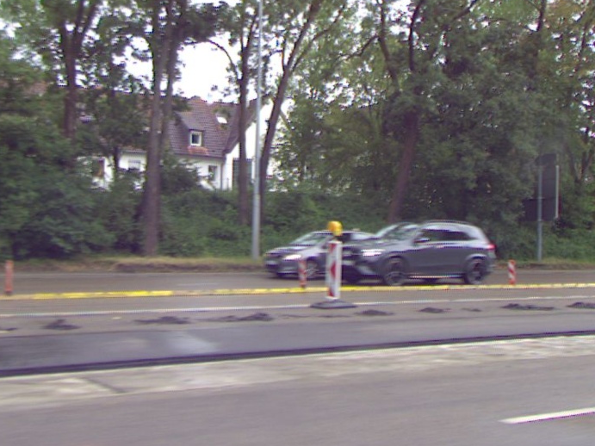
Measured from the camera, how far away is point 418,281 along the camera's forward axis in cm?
2242

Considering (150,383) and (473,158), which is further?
(473,158)

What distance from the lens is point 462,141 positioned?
3275 centimetres

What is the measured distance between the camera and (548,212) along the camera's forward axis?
128 ft

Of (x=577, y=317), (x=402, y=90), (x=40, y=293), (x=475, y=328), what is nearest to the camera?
(x=475, y=328)

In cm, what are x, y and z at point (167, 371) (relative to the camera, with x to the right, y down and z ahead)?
(-138, 150, 879)

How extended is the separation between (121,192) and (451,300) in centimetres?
1368

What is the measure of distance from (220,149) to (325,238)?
55.3 meters

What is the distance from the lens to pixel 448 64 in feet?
126

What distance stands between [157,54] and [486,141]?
1475 cm

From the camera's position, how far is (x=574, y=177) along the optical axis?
40.6 m

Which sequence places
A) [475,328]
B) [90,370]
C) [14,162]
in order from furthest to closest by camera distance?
[14,162]
[475,328]
[90,370]

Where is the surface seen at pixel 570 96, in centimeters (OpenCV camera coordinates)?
(1328, -596, 4330)

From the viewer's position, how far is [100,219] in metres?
26.4

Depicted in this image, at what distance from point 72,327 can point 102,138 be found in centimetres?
2262

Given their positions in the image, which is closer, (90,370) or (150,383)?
(150,383)

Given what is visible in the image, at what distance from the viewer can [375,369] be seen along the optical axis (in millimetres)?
8881

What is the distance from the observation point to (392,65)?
38.8 m

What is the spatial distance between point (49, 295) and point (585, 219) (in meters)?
31.3

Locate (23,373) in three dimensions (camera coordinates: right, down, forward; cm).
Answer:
(-283, 149, 851)

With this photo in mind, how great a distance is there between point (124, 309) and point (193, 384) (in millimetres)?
6417

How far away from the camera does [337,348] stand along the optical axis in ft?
35.1

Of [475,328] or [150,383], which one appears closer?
[150,383]
